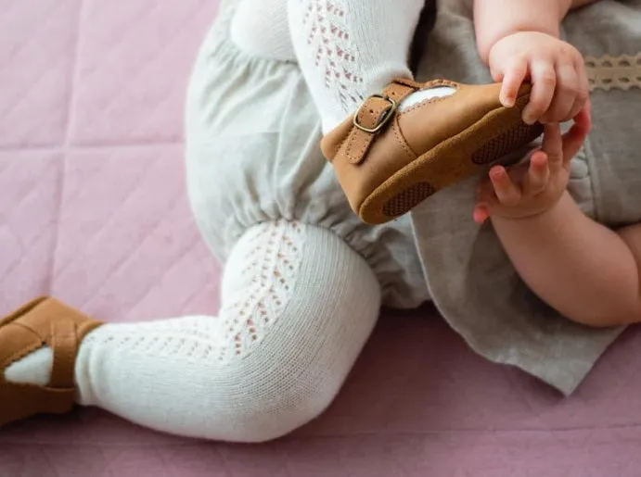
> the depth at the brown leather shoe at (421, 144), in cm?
Maybe 62.0 cm.
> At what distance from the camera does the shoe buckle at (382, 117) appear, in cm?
About 63.8 cm.
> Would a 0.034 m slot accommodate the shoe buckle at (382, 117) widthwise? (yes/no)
yes
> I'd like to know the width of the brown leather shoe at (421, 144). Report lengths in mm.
It's about 62 mm across.
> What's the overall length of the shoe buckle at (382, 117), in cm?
Best guess, 2.4 cm.
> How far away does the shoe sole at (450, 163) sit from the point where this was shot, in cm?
Somewhere near 61.6 cm.
